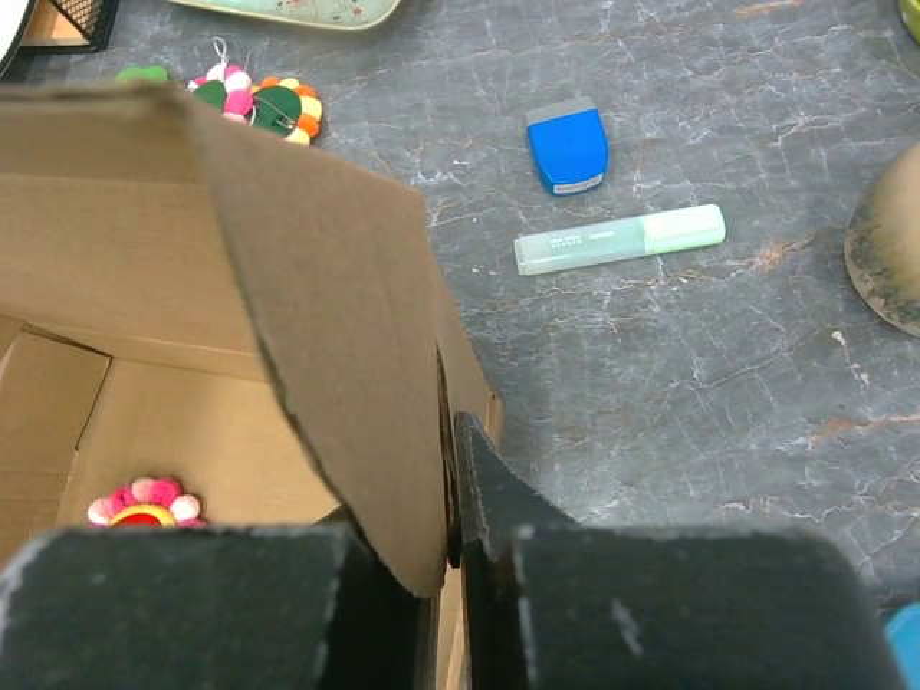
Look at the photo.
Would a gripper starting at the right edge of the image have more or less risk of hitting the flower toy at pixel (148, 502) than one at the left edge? less
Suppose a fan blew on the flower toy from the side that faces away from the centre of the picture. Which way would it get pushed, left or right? right
